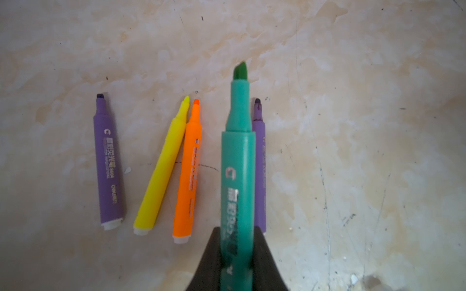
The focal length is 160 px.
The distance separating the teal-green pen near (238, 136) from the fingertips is 0.061 meters.
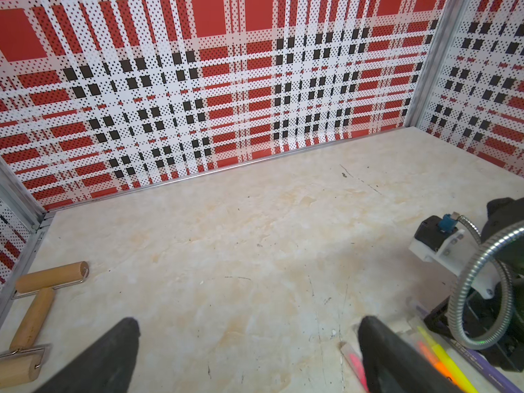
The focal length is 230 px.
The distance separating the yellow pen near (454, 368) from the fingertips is 0.349 meters.
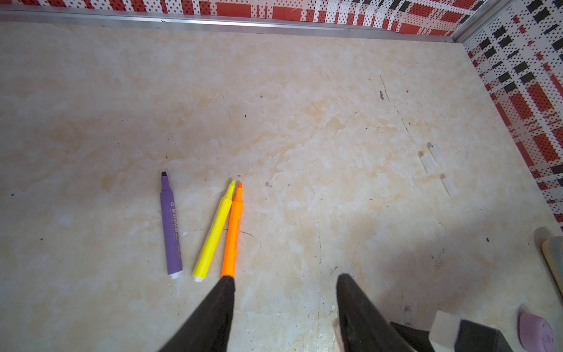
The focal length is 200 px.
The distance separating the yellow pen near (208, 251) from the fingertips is 0.177 meters.
